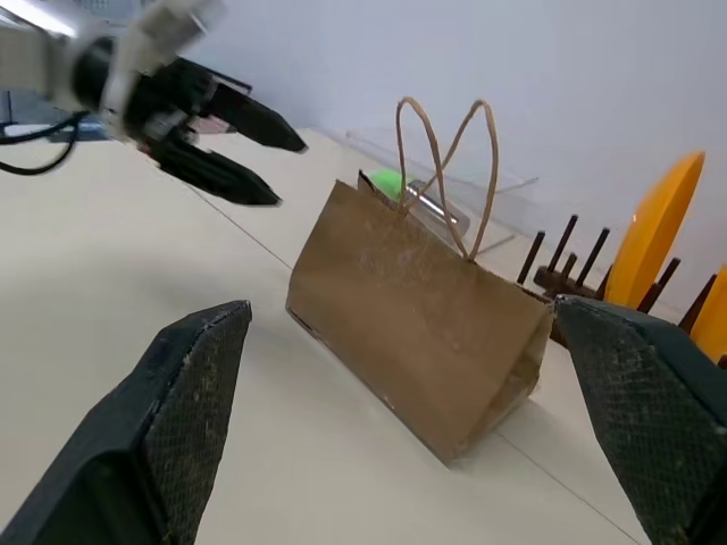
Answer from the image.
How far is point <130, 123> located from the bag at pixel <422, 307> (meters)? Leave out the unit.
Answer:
0.217
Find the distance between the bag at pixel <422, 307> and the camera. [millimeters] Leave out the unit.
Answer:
305
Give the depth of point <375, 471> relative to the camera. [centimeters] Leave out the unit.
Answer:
27.6
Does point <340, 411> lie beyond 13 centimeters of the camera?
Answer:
Yes
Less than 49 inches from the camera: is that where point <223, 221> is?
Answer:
Yes
